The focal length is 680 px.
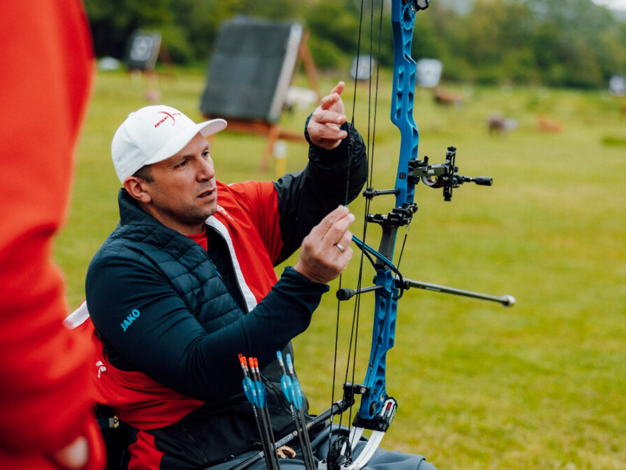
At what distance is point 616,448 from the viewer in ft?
11.9

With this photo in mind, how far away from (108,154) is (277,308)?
12.1 m

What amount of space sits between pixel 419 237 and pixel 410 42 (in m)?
6.20

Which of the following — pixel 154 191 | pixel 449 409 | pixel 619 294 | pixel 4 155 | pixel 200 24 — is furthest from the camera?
pixel 200 24

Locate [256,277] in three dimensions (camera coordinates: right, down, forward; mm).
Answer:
(-164, 123, 1973)

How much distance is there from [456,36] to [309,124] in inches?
2430

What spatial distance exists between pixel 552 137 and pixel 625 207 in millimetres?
12864

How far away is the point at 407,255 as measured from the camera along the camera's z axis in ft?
24.2

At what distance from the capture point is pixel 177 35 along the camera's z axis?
48.2 m

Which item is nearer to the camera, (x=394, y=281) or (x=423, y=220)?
(x=394, y=281)

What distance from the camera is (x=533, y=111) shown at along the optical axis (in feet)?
106

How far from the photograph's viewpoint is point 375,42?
21.0 meters

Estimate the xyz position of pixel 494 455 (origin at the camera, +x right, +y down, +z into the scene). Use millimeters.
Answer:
(943, 1143, 3485)

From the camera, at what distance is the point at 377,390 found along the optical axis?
7.00ft

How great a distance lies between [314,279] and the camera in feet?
5.00

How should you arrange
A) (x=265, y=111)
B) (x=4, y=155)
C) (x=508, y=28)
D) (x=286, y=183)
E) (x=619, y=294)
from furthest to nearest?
(x=508, y=28)
(x=265, y=111)
(x=619, y=294)
(x=286, y=183)
(x=4, y=155)

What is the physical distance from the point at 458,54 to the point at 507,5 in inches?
488

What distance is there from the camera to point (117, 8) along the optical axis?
1896 inches

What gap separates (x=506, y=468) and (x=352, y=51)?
44.8 m

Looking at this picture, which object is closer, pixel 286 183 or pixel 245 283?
pixel 245 283

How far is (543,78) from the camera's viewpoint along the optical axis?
5657 centimetres

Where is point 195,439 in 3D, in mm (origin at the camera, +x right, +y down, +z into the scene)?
(-304, 531, 1774)

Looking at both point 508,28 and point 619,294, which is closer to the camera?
point 619,294
